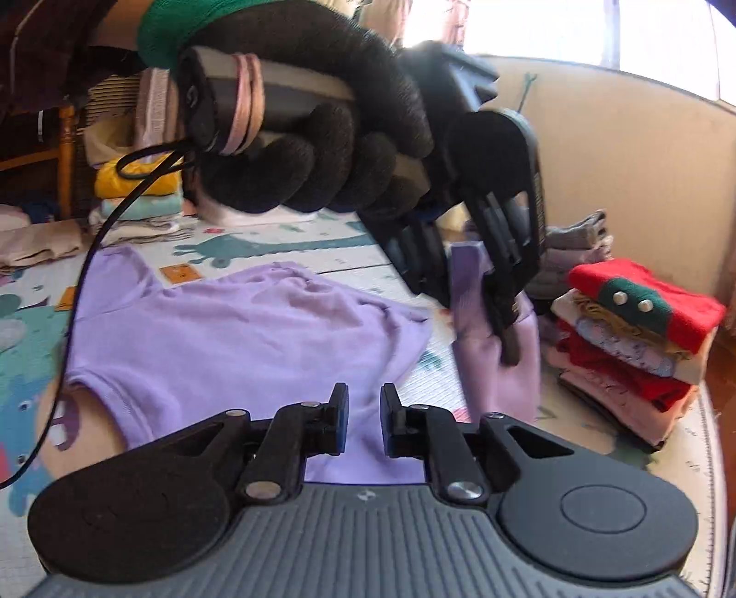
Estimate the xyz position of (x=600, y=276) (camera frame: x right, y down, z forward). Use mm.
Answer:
(281, -39, 332)

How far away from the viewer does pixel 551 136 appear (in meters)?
1.288

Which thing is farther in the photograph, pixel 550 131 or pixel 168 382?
pixel 550 131

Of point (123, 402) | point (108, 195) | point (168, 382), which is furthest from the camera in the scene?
point (108, 195)

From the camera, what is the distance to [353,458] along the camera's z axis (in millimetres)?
255

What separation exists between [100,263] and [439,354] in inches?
24.88

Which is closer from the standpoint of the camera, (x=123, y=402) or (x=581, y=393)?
(x=123, y=402)

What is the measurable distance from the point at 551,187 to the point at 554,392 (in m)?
1.329

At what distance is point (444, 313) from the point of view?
0.581 m

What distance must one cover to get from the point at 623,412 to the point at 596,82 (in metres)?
1.588

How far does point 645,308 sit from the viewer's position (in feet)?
0.884

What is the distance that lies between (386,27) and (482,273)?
1552 millimetres

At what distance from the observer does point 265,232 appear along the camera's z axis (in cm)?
85.2

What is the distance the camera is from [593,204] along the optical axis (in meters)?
1.215

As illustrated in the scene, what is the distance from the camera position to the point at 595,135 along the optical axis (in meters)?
1.123

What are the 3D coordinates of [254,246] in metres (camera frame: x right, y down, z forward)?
(-0.245, -0.143, 0.743)

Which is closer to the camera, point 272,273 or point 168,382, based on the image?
point 168,382

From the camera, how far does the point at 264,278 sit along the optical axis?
0.552 metres

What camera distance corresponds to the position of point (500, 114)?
12.5 centimetres

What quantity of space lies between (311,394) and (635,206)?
1.521m

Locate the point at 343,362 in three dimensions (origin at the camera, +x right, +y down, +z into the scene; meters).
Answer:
(-0.021, 0.060, 0.380)

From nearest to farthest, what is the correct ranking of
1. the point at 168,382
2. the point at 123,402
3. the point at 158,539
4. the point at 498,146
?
1. the point at 158,539
2. the point at 498,146
3. the point at 123,402
4. the point at 168,382

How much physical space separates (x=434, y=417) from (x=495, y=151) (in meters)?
0.121
